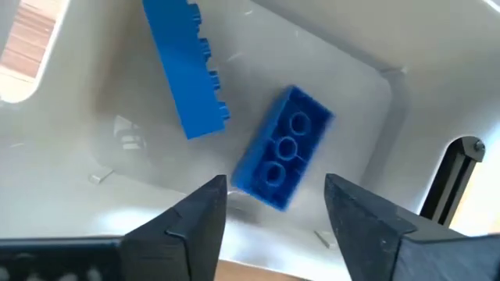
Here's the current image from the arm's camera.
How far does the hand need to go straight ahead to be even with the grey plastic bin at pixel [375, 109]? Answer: 8.2 cm.
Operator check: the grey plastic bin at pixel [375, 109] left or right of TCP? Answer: Right.
